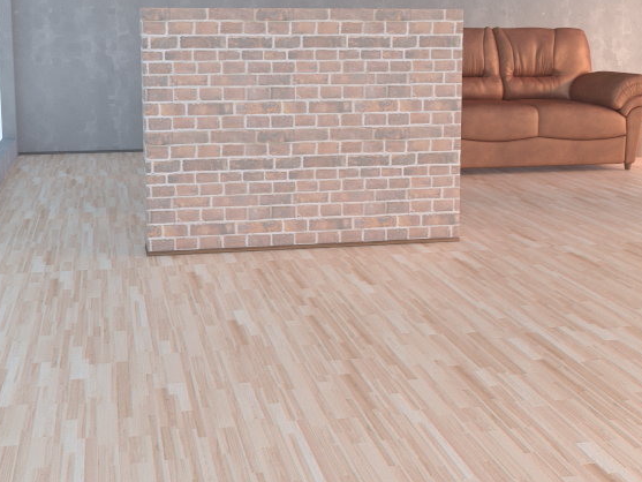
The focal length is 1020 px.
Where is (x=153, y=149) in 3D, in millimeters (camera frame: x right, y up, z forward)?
(-711, 391, 4343)

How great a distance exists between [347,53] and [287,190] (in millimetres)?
656

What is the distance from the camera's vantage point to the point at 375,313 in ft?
11.7

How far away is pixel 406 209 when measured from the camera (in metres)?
4.63

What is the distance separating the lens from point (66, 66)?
25.3 feet

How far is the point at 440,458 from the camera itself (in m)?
2.40

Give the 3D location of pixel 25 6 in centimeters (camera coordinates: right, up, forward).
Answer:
(-220, 175, 755)

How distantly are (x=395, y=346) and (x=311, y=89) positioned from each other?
1.59m

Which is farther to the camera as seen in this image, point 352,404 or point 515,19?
point 515,19

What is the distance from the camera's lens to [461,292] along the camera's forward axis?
151 inches

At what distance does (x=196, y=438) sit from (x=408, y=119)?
93.6 inches

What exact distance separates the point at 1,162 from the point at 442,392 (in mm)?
4503

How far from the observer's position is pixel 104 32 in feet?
25.3

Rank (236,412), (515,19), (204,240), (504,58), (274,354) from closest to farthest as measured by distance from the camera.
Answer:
(236,412) → (274,354) → (204,240) → (504,58) → (515,19)

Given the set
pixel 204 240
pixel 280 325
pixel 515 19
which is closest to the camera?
pixel 280 325

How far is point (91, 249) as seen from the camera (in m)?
4.56

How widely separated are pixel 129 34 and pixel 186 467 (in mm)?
5892

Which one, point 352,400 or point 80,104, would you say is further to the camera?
point 80,104

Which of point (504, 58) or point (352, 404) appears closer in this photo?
point (352, 404)

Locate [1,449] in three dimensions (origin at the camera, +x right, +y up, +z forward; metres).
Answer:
(-0.75, -0.49, 2.46)

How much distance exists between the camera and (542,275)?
4094 millimetres

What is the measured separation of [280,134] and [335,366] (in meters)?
1.65

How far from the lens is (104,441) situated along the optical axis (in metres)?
2.51
